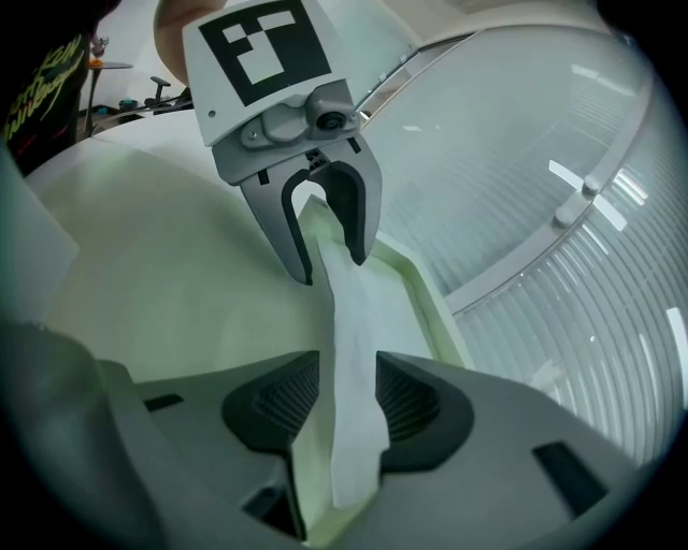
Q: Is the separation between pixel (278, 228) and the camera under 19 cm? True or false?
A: true
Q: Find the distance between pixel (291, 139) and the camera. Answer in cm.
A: 7.9
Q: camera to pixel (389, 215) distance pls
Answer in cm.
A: 46.1
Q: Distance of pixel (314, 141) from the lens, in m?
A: 0.089
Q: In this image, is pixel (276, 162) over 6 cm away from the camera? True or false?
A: true
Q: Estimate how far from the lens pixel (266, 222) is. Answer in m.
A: 0.099
